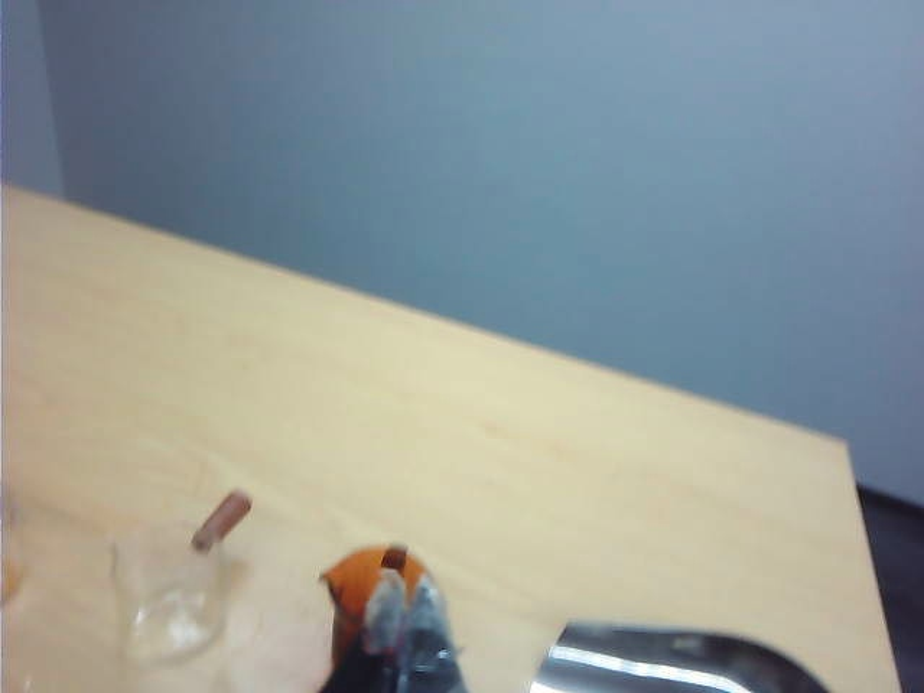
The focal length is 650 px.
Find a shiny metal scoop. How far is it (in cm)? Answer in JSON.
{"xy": [598, 657], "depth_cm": 40.7}
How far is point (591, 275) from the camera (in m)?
1.865
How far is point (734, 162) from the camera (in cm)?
161.9
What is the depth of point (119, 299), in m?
0.753
